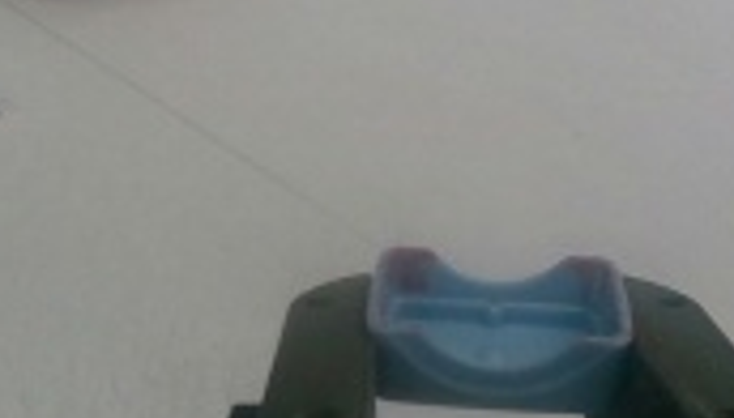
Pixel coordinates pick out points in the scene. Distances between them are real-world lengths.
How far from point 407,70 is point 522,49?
33mm

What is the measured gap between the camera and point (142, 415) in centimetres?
15.0

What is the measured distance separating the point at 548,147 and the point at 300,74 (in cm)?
6.0

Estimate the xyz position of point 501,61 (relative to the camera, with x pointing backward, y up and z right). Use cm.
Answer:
(-23.5, 3.6, 3.4)

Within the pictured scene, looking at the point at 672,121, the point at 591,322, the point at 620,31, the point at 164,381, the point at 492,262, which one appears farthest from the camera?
the point at 620,31

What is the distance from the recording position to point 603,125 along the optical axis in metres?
0.219

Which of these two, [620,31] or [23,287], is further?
[620,31]

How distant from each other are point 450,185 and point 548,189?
2.2 centimetres

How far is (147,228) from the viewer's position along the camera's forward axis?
0.182 metres

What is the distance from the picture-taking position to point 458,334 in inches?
3.16

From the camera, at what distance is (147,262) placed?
0.176 meters

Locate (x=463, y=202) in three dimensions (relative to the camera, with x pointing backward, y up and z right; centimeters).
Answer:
(-19.6, 0.1, 2.0)

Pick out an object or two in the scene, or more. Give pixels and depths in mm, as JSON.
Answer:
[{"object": "small blue cap", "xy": [497, 326], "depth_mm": 81}]

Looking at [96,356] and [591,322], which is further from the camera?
[96,356]

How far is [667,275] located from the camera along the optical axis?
0.185 metres

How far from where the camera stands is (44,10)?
23.1 cm

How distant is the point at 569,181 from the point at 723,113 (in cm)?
5.3

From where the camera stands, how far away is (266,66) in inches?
8.83
